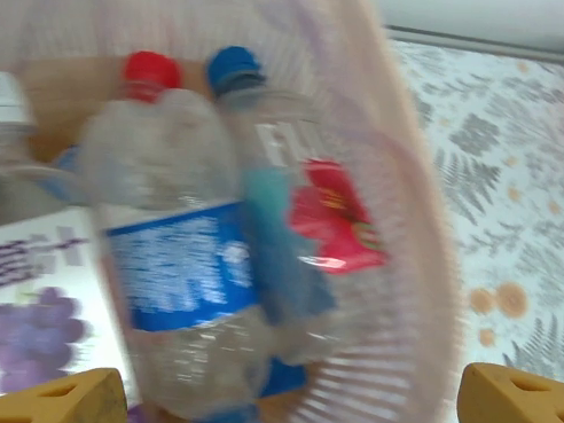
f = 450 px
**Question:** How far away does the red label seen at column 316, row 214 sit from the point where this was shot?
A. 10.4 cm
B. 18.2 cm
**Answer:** B.

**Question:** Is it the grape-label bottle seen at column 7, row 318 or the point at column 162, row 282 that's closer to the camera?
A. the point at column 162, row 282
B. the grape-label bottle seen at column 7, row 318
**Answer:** B.

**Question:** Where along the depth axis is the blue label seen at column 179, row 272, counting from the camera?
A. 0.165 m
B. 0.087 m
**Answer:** A.

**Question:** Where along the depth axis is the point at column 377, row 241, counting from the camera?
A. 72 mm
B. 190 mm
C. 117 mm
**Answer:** B.

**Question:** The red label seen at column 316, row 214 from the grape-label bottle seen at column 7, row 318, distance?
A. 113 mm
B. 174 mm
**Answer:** A.

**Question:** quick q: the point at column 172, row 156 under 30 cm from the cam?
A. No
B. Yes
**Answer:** B.

